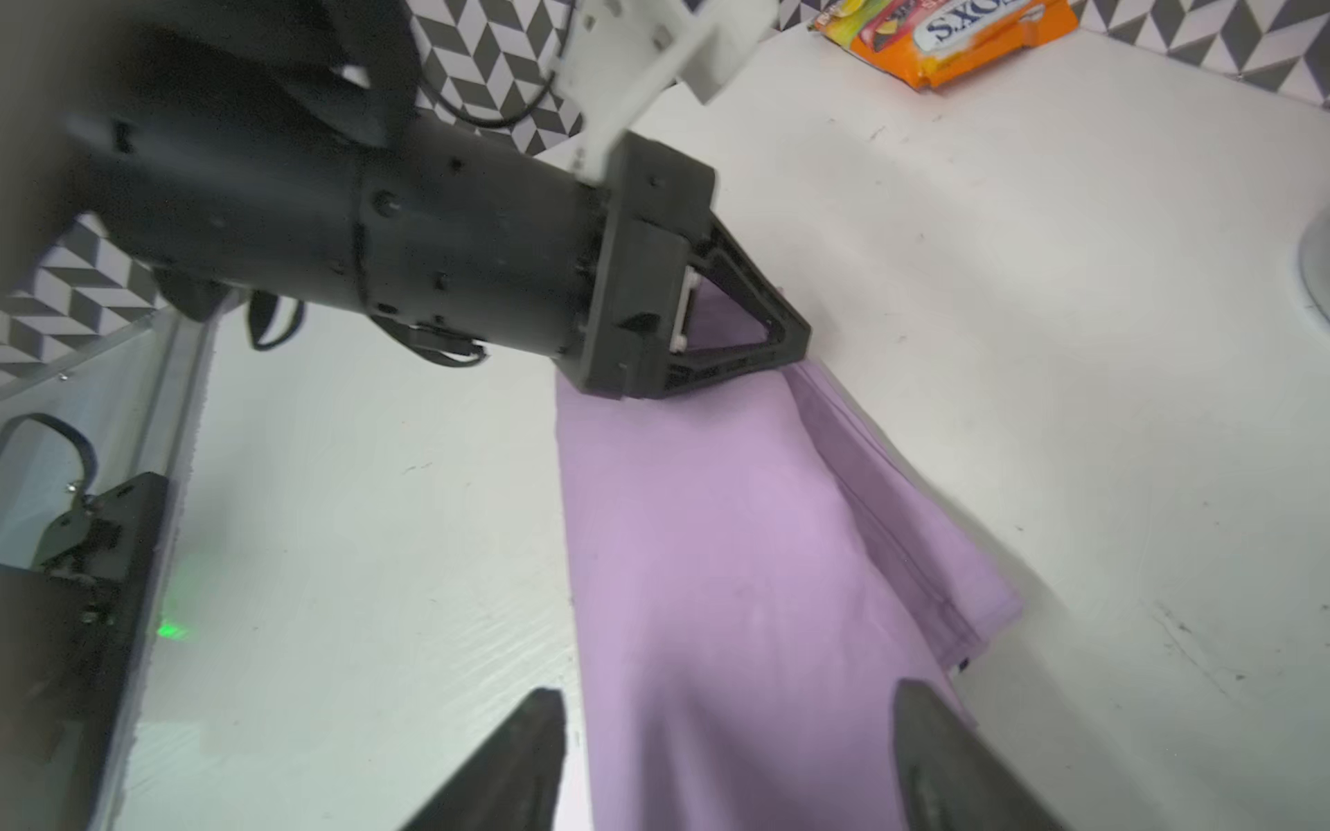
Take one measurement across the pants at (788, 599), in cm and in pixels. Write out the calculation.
Actual size ≈ 15.0 cm
Edges: (574, 612), (1009, 586)
Size in the image = √((1009 − 574)² + (612 − 586)²) = 436 px
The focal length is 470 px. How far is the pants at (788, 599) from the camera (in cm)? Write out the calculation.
Depth = focal length × actual size / size in the image = 470 × 15.0 / 436 = 16.2 cm
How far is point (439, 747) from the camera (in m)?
0.19
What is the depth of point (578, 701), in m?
0.19
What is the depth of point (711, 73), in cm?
15.1
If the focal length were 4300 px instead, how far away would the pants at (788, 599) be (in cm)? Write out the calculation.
Depth = focal length × actual size / size in the image = 4300 × 15.0 / 436 = 147.9 cm
